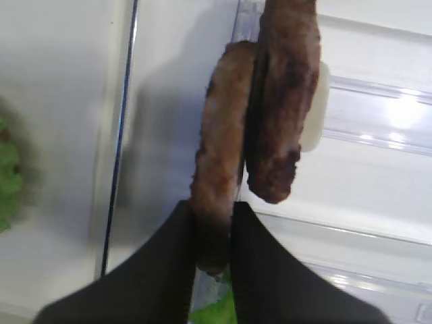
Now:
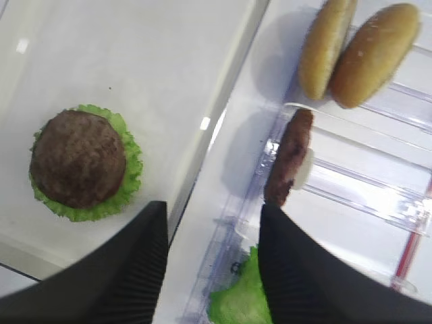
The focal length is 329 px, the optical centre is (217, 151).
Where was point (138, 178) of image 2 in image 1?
[32, 164]
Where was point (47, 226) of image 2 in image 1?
out of view
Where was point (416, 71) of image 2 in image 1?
out of view
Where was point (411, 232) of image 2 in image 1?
out of view
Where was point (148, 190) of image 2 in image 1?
[55, 179]
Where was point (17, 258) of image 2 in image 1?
out of view
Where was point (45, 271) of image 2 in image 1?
out of view
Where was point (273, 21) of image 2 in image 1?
out of view
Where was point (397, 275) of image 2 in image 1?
out of view
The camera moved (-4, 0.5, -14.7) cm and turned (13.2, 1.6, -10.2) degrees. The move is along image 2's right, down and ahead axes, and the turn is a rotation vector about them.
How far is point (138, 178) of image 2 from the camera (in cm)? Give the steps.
In image 1: (32, 164)
Lens distortion: small
Corrected for the turn = (32, 164) rotated by (-13.2, -1.6, 10.2) degrees = (9, 207)
Shift in x = 9 - 138 = -129 px
Pixels from centre = 9 - 217 = -208 px
Depth = (focal length * move right - pixels from centre * move ahead) / shift = (329 * (-4) - (-208) * (-14.7)) / (-129) = (-1316 - 3057.6) / (-129) = -4373.6 / (-129) = 33.9 cm
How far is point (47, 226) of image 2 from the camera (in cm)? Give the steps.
In image 1: out of view, so can't triangulate
Depth by eye ~ 34.8 cm
